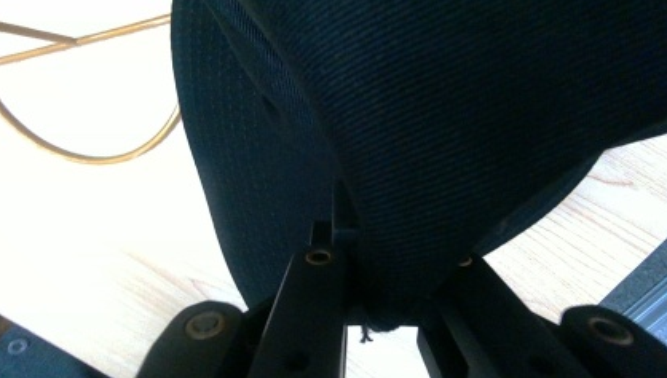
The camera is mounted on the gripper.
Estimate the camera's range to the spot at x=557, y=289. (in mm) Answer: 236 millimeters
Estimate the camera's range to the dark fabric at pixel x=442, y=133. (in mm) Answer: 68 millimeters
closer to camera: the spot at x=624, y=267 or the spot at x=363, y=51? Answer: the spot at x=363, y=51
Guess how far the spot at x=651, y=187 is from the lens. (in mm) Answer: 212 millimeters
